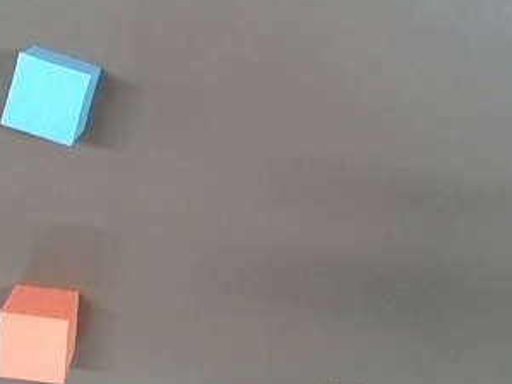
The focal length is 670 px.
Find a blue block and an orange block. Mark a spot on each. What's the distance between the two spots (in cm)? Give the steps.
Blue block: at (52, 90), depth ≈ 51.6 cm
Orange block: at (36, 321), depth ≈ 56.9 cm
Gap across the image ≈ 19.5 cm
Depth gap = 56.9 - 51.6 = 5.3 cm
Straight-line distance = sqrt(gap across the image^2 + depth gap^2) = sqrt(19.5^2 + 5.3^2) = 20.2 cm
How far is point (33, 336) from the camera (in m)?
0.57
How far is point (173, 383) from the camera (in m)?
0.65
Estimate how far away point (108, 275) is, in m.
0.62
